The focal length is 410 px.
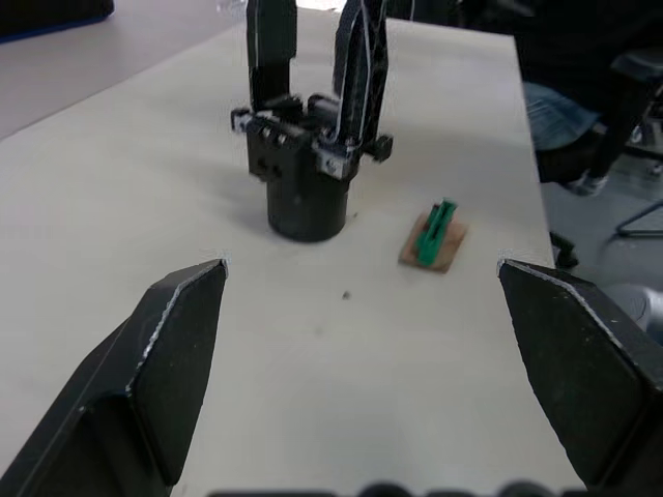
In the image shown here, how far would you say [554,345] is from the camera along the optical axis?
79 millimetres

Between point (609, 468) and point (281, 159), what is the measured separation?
17.2cm

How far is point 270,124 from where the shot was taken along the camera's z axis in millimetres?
202

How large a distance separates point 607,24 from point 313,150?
1.014 m

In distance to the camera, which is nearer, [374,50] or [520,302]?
[520,302]

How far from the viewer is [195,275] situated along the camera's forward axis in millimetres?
83

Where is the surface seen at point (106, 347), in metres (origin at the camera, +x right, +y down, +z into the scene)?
(-0.035, 0.016, 0.064)

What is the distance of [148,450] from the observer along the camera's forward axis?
2.50 inches

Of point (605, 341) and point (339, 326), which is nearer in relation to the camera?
point (605, 341)

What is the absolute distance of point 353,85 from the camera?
0.182 meters

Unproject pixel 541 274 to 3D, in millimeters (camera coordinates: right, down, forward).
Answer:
(44, 6, 84)

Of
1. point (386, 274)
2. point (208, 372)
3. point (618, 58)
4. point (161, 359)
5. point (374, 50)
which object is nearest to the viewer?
point (161, 359)

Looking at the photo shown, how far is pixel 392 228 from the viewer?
0.254 m

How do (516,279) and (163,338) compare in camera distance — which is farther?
(516,279)

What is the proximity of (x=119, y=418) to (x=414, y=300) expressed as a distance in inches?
6.72

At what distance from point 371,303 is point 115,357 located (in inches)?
6.15

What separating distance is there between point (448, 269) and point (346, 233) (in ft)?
0.206

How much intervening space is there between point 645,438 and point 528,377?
0.097 feet

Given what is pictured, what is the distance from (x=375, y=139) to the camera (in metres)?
0.202

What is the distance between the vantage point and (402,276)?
22.3 centimetres

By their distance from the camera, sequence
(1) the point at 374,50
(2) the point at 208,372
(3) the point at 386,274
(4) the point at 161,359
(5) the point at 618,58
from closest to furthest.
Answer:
(4) the point at 161,359 < (2) the point at 208,372 < (1) the point at 374,50 < (3) the point at 386,274 < (5) the point at 618,58

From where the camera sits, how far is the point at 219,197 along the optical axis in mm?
265

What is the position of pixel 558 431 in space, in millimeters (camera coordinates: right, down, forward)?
(44, 36, 78)
